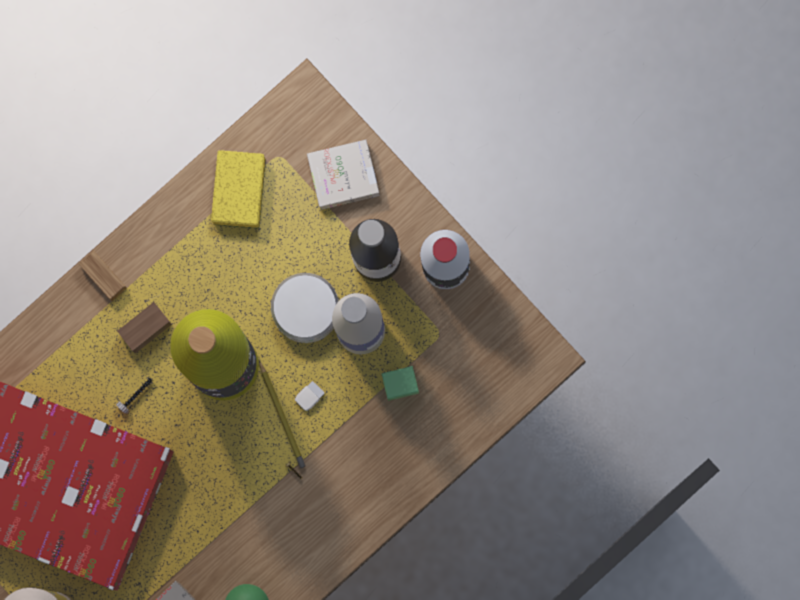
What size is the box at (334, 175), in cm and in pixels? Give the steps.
Real size ≈ 7.6 cm
Edge pixels: (313, 181), (372, 167)
Apparent size = √((372 - 313)² + (181 - 167)²) = 61 px
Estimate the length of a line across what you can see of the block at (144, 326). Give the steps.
Real size ≈ 5.7 cm
Edge pixels: (126, 341), (162, 313)
Apparent size = √((162 - 126)² + (341 - 313)²) = 46 px
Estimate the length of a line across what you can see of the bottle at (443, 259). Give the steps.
Real size ≈ 5.8 cm
Edge pixels: (421, 259), (469, 259)
Apparent size = 469 - 421 = 48 px
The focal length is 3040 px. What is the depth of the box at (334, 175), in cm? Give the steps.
Distance = focal length × real size / apparent size = 3040 × 7.6 / 61 = 378.8 cm
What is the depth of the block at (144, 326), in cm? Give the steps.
Distance = focal length × real size / apparent size = 3040 × 5.7 / 46 = 376.7 cm
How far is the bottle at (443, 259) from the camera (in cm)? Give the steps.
Distance = focal length × real size / apparent size = 3040 × 5.8 / 48 = 367.3 cm
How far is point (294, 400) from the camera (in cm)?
379.9
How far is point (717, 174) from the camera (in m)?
4.488
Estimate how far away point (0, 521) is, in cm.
373.5
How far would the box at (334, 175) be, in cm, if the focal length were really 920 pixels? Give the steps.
Distance = focal length × real size / apparent size = 920 × 7.6 / 61 = 114.6 cm
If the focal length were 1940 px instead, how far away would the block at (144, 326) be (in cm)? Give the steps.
Distance = focal length × real size / apparent size = 1940 × 5.7 / 46 = 240.4 cm
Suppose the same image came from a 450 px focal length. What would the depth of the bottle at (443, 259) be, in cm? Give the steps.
Distance = focal length × real size / apparent size = 450 × 5.8 / 48 = 54.4 cm
